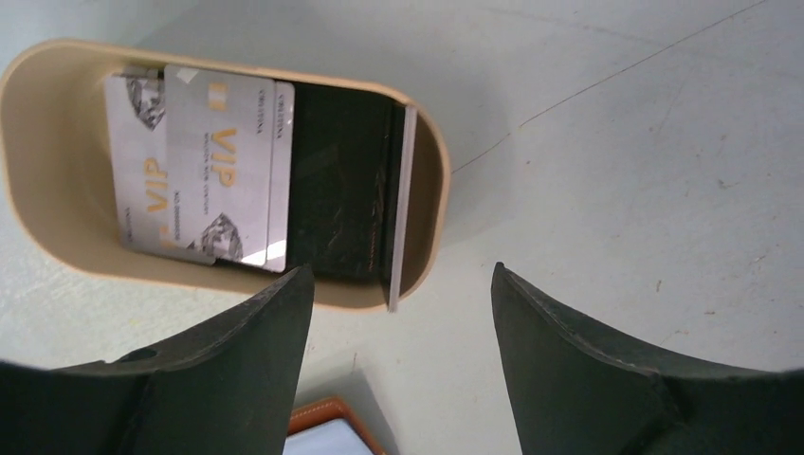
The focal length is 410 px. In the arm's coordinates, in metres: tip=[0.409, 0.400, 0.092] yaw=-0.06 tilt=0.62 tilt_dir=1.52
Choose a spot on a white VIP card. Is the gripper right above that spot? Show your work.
White VIP card: pixel (219, 101)
Spot straight below the gripper: (401, 257)
Offset right in the image ≈ -0.079 m
Offset up in the image ≈ 0.061 m
Image right, in the arm's axes = (cos(yaw), sin(yaw)) = (cos(-0.06), sin(-0.06)) = (0.998, -0.060)
Image up, in the arm's axes = (-sin(yaw), cos(yaw)) = (0.060, 0.998)
Move = offset right × image right + offset up × image up = -0.079 × (0.998, -0.060) + 0.061 × (0.060, 0.998) = (-0.075, 0.066) m
New position = tip + move = (0.409, 0.400) + (-0.075, 0.066) = (0.334, 0.466) m
Distance to move = √((-0.075)² + 0.066²) = 0.100 m
Lined up (within 0.02 m)? 0.100 ≥ 0.02, so no
